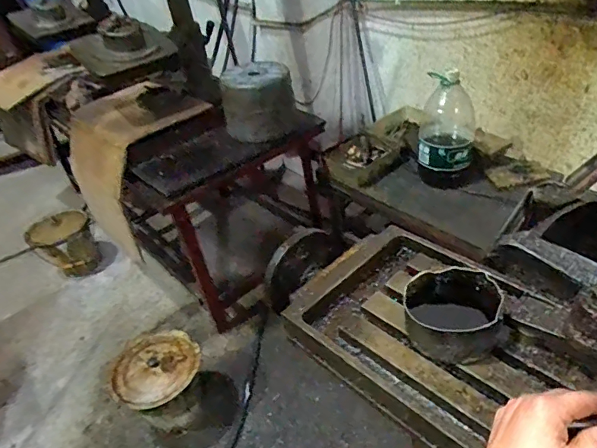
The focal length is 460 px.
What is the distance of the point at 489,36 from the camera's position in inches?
64.30

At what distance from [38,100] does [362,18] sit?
1.369m

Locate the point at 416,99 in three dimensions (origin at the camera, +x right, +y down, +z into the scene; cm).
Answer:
(52.4, -55.1, 200.7)

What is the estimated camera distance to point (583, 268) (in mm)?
570

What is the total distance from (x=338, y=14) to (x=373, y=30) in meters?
0.173

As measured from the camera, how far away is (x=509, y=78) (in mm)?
1651

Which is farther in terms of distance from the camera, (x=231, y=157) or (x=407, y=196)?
(x=407, y=196)

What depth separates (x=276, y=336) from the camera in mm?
1708

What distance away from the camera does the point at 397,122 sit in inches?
75.13

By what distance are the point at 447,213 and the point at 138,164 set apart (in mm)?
1098

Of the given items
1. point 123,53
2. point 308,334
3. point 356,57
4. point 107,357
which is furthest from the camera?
point 356,57

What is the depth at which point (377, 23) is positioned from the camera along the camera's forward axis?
2.018 m

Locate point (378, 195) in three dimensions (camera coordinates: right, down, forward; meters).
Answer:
(0.271, -0.095, 1.533)

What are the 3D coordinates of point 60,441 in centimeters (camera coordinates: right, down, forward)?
(-74.7, 68.6, 149.3)

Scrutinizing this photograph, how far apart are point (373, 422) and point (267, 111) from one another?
104.4 centimetres

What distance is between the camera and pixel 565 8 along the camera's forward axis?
1370 mm

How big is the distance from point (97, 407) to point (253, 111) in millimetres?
1114

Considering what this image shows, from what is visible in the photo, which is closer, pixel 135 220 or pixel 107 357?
pixel 107 357

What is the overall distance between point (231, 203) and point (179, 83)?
2.976 feet

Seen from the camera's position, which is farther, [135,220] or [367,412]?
[135,220]

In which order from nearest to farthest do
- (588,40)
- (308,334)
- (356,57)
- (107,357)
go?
1. (308,334)
2. (588,40)
3. (107,357)
4. (356,57)

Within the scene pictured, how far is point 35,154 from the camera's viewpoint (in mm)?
2604

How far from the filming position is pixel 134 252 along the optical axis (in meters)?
2.168
